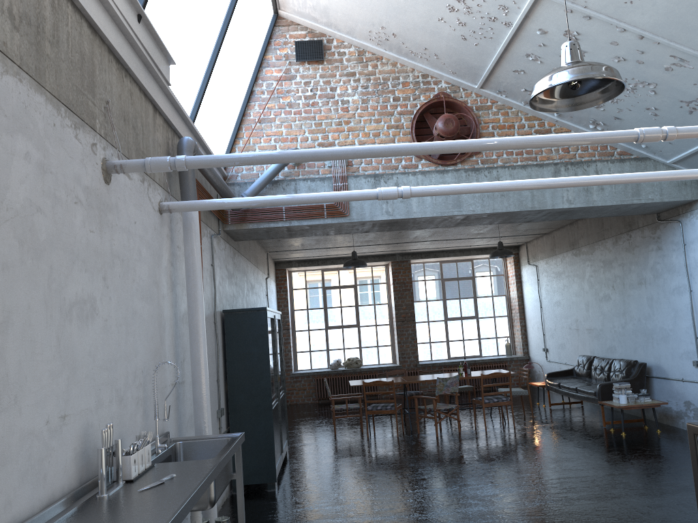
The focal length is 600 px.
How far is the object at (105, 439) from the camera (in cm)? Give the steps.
Endpoints: (105, 428), (106, 448)
True size: about 11.1 cm
Size in the image = sqrt((106 - 105)^2 + (448 - 428)^2) = 20 px
Depth = focal length * true size / size in the image = 600 * 11.1 / 20 = 333.0 cm
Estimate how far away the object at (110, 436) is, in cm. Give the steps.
Endpoints: (110, 422), (110, 447)
True size: about 14.0 cm
Size in the image = 447 - 422 = 25 px
Depth = focal length * true size / size in the image = 600 * 14.0 / 25 = 336.0 cm
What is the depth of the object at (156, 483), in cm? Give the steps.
Endpoints: (139, 492), (175, 474)
True size: about 22.9 cm
Size in the image = sqrt((175 - 139)^2 + (492 - 474)^2) = 40 px
Depth = focal length * true size / size in the image = 600 * 22.9 / 40 = 343.5 cm
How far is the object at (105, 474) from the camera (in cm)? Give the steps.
Endpoints: (116, 440), (116, 490)
True size: about 27.6 cm
Size in the image = 490 - 440 = 50 px
Depth = focal length * true size / size in the image = 600 * 27.6 / 50 = 331.2 cm
